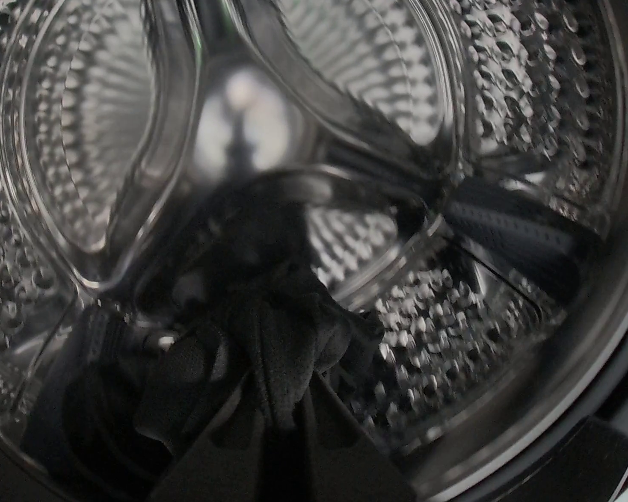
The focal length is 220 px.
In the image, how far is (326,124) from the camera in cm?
16.2

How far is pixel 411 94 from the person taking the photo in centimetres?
20.6

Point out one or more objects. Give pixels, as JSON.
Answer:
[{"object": "steel drum", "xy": [83, 135]}, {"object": "dark garment", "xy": [280, 323]}]

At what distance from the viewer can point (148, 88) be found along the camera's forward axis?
0.110m

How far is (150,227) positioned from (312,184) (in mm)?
148

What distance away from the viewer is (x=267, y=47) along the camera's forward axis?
12.1 centimetres

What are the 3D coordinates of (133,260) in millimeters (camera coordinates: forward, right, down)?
(173, -174, 10)

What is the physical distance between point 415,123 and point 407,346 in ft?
0.833

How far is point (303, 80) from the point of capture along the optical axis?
0.142m

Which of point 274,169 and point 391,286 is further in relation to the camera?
point 391,286

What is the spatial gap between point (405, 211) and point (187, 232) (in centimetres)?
24.6

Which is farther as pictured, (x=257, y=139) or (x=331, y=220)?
(x=331, y=220)

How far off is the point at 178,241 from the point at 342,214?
0.164 meters

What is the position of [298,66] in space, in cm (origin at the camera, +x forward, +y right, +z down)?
(13.6, -0.7, -13.7)

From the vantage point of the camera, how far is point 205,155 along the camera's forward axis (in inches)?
5.57

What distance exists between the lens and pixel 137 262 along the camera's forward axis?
17.4 cm

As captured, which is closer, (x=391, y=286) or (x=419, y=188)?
(x=419, y=188)

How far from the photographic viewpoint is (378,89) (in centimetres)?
18.1
